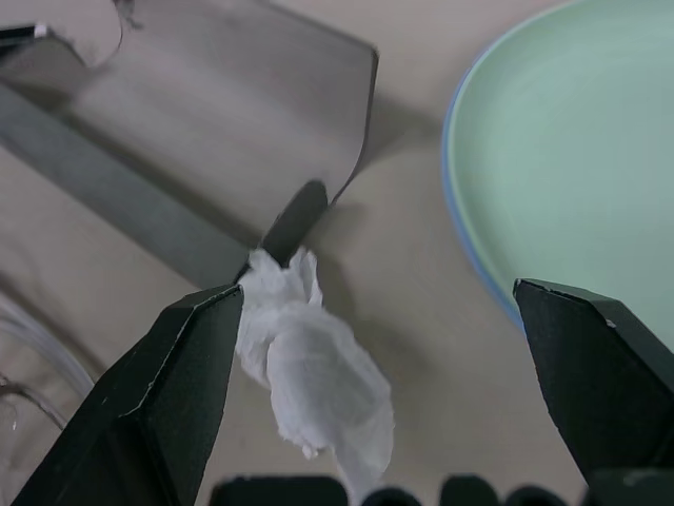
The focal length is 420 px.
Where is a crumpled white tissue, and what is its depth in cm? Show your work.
Position in the image: (317, 369)
Opposite edges: (251, 266), (376, 482)
Size in pixels = √((376 − 251)² + (482 − 266)²) = 250 px
Real size ≈ 7.7 cm
Depth = focal length × real size / size in pixels = 420 × 7.7 / 250 = 12.9 cm
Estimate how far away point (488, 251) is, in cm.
14.7
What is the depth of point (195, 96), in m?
0.197
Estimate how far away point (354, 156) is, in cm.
17.5
